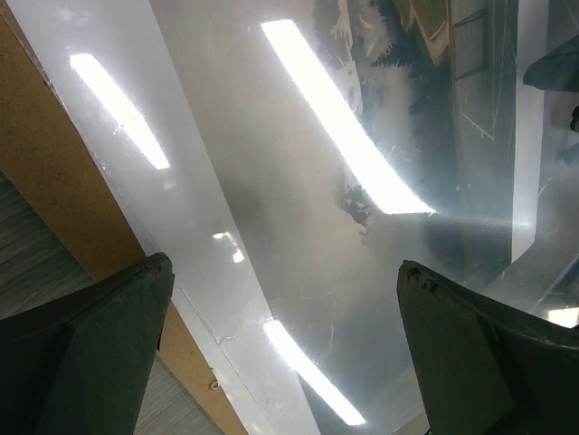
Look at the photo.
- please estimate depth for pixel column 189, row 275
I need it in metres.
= 0.160
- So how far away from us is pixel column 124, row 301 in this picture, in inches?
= 4.3
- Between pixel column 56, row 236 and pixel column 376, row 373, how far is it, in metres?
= 0.218
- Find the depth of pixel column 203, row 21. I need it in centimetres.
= 13.4
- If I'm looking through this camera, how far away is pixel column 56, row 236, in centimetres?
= 12.7
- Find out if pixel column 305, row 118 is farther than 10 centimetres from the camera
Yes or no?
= Yes.
